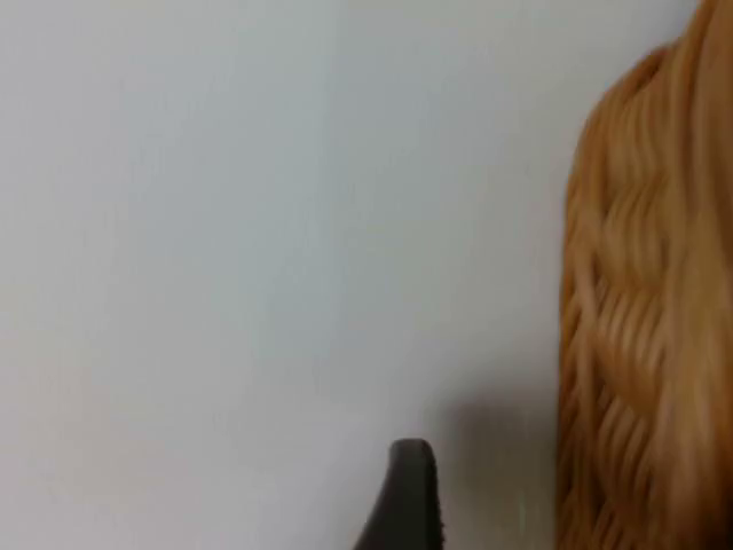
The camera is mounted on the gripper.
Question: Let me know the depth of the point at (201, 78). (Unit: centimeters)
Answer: I'd estimate 14.0 centimeters.

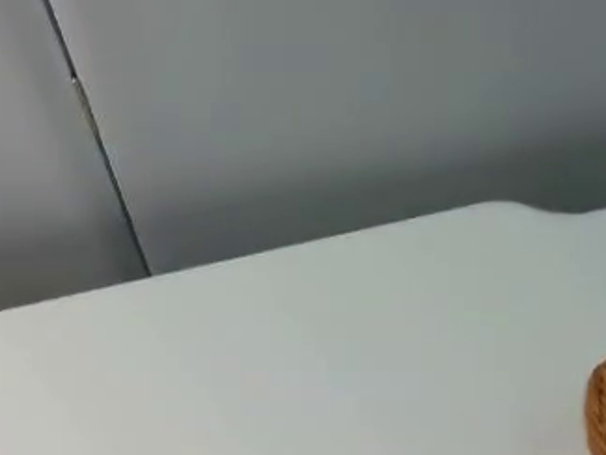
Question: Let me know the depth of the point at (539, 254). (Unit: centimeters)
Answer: I'd estimate 74.3 centimeters.

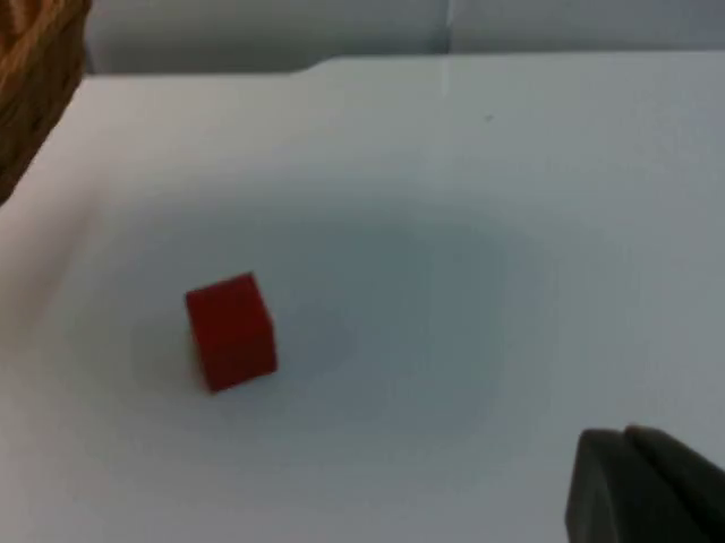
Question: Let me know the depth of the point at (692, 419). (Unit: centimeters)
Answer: I'd estimate 45.6 centimeters.

